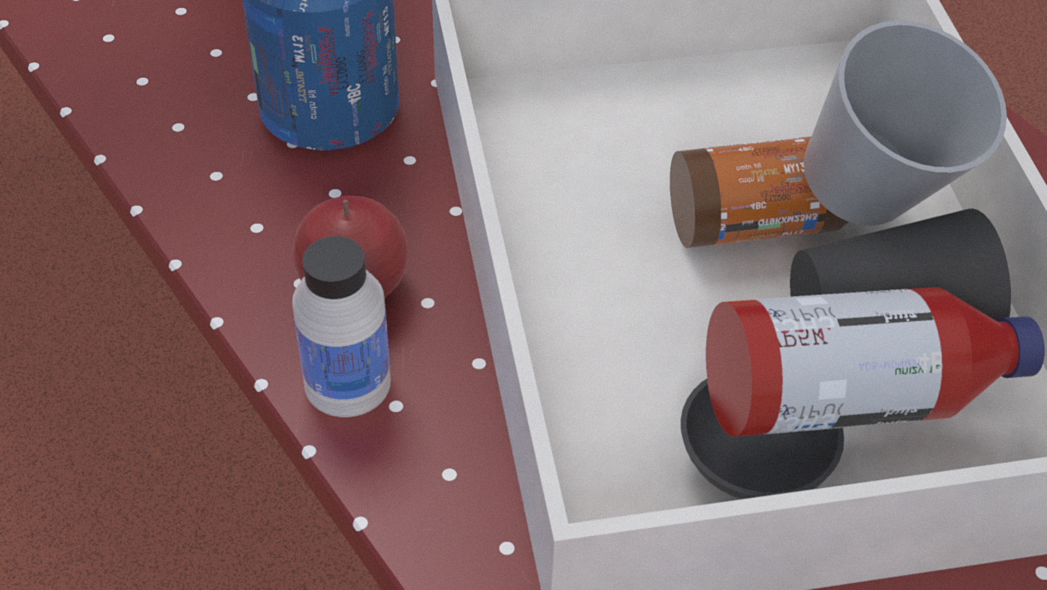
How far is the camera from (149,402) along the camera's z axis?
5.313ft

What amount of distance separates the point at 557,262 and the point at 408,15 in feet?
0.811

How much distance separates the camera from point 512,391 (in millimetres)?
732

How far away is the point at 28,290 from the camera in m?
1.724

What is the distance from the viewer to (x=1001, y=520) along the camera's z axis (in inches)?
27.45

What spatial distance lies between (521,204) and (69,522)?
83.5 cm

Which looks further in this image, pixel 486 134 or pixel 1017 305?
pixel 486 134

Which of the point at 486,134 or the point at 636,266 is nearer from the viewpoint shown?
the point at 636,266

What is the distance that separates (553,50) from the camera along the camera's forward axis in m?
0.949

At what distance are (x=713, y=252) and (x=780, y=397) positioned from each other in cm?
18.7

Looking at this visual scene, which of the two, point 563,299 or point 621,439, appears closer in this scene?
point 621,439

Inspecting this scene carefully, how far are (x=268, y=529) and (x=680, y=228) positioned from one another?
79.5cm

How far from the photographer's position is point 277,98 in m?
0.883

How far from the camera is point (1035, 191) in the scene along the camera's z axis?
791 millimetres

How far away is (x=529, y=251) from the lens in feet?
2.805

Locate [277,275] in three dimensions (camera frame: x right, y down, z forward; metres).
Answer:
(-0.139, -0.011, 0.843)

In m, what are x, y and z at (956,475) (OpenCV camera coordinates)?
(0.194, 0.081, 0.669)
